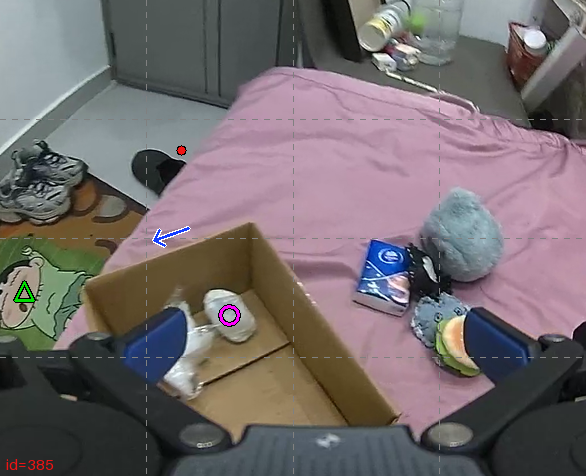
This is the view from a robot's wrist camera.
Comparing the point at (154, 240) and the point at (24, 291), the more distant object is the point at (24, 291).
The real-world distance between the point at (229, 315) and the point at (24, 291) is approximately 32.9 inches.
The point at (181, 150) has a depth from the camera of 51.4 inches.
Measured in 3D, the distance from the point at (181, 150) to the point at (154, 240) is 36.5 inches.
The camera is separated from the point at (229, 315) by 14.0 inches.
